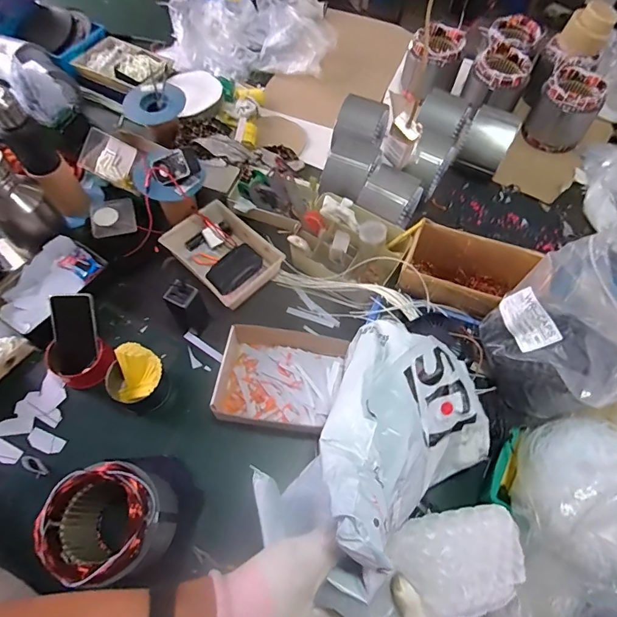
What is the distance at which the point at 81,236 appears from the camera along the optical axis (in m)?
1.013

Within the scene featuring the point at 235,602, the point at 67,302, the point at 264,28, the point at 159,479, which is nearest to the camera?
the point at 235,602

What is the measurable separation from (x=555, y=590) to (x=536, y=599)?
0.029 m

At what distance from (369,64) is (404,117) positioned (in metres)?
0.650

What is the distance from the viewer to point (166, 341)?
87.6 cm

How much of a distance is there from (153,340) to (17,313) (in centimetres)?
28.2

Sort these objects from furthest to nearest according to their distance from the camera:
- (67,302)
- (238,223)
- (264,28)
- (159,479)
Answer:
(264,28)
(238,223)
(67,302)
(159,479)

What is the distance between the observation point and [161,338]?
879 mm

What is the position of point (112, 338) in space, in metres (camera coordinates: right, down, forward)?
(-0.419, 0.063, 0.871)

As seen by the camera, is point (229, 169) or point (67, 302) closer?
point (67, 302)

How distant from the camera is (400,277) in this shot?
836 mm

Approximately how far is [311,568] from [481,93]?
119.6cm

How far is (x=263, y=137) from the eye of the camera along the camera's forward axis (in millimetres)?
1228

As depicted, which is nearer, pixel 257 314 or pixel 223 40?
pixel 257 314

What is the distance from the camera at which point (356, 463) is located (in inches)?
16.31

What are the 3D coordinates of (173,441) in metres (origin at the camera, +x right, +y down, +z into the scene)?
(-0.266, 0.262, 0.805)

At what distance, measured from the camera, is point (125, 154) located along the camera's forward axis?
1007mm

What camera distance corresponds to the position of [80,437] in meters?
0.778

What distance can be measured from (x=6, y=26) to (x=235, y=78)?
2.347 ft

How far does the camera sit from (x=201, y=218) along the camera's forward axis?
3.189 ft

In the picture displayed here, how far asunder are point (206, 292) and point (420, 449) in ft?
1.814

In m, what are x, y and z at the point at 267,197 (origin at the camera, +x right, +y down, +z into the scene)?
(-0.105, -0.285, 1.047)

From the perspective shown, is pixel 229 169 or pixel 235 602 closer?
pixel 235 602
